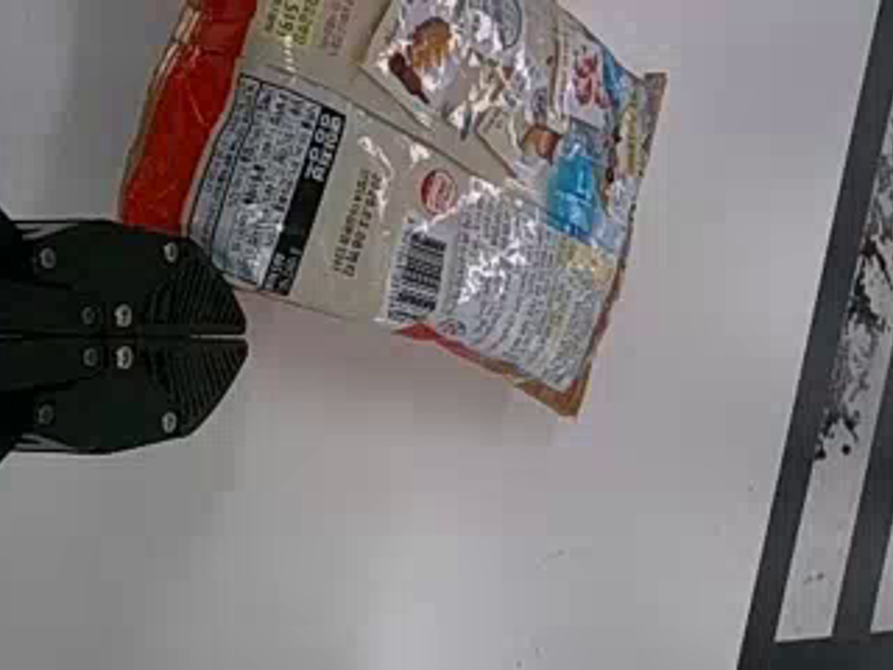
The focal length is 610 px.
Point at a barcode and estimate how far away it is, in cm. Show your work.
Location: (417, 274)
Edge pixels: (409, 322), (426, 234)
Apparent size = sqrt((426 - 409)^2 + (322 - 234)^2) = 90 px
Actual size: about 3.1 cm
Depth = focal length * actual size / apparent size = 610 * 3.1 / 90 = 21.0 cm
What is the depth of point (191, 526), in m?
0.23
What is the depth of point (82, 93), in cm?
19.8
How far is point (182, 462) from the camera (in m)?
0.23
